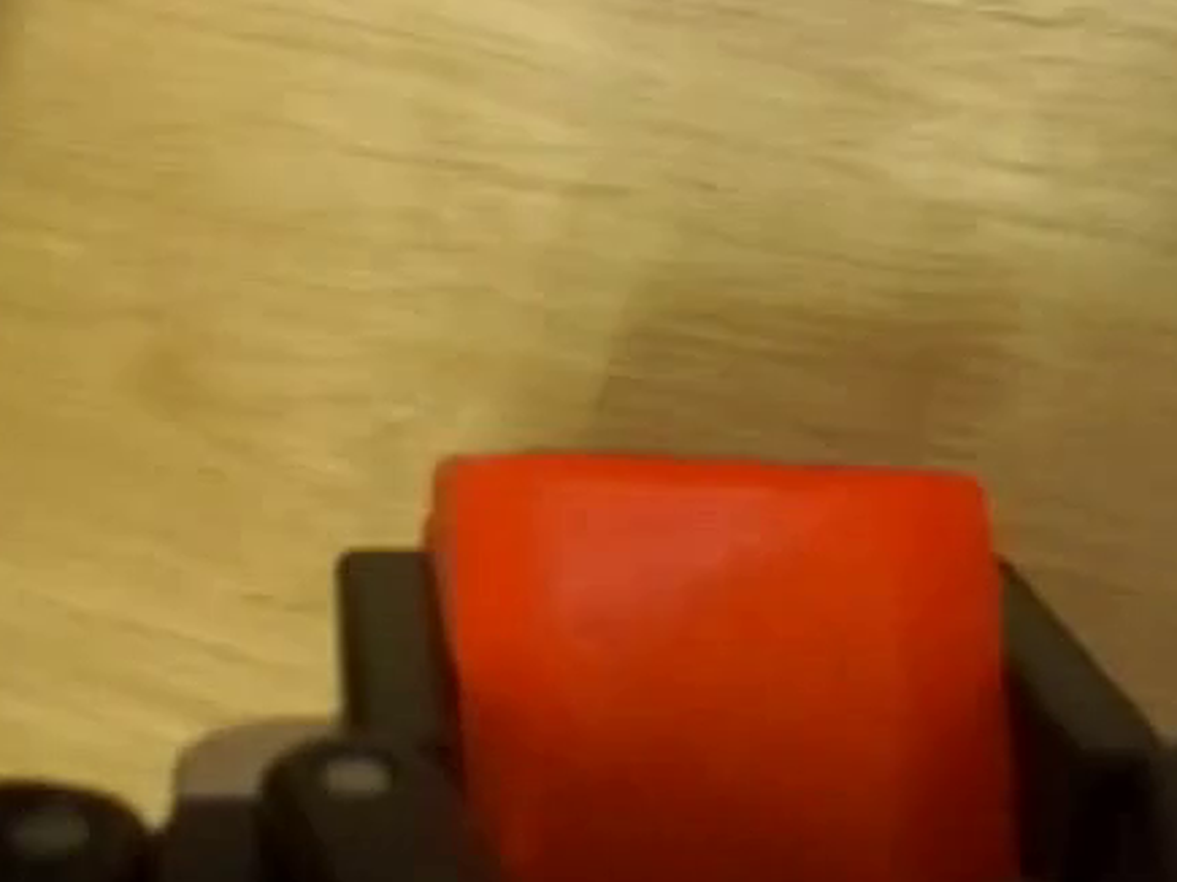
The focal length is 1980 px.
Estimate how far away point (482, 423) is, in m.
0.245
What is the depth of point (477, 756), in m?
0.143
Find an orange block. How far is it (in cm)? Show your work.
Position in the image: (737, 677)
Opposite edges: (453, 688), (1004, 667)
Apparent size = √((1004 - 453)² + (688 - 667)²) = 551 px
Actual size ≈ 4.1 cm
Depth = focal length × actual size / apparent size = 1980 × 4.1 / 551 = 14.7 cm
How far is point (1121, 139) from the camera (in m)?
0.213
